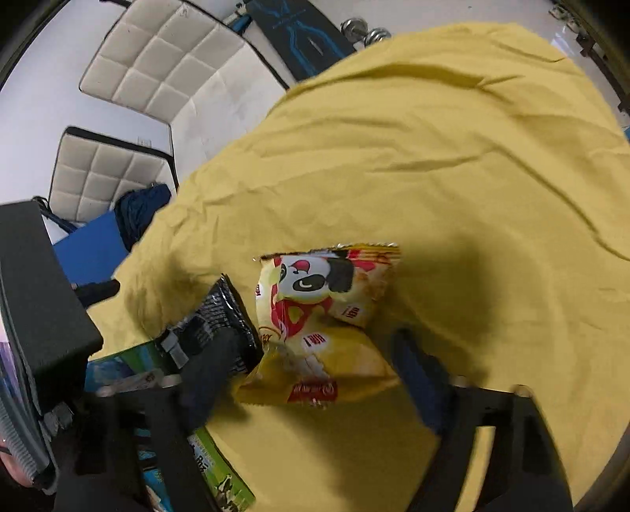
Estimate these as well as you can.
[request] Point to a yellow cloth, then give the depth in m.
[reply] (452, 157), 0.094m
